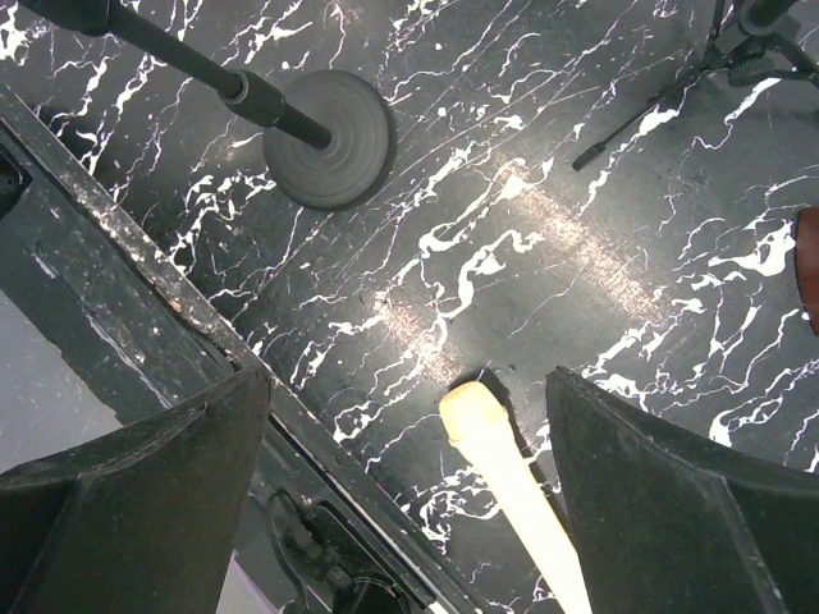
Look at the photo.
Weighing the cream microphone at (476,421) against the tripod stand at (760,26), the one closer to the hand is the cream microphone.
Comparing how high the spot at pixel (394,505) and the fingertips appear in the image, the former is lower.
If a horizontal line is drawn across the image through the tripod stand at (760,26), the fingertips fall below it.
